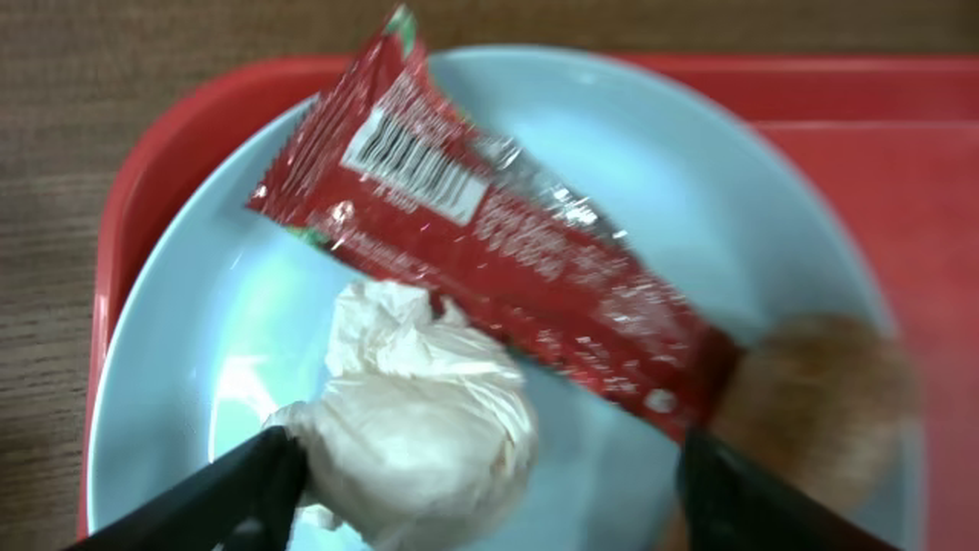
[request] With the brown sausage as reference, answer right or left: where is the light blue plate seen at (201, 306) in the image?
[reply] left
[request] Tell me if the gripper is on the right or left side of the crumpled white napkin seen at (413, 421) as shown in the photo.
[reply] right
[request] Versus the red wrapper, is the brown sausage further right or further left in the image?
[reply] right
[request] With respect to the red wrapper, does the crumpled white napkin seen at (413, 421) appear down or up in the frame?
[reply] down
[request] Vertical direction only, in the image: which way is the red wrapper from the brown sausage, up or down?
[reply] up
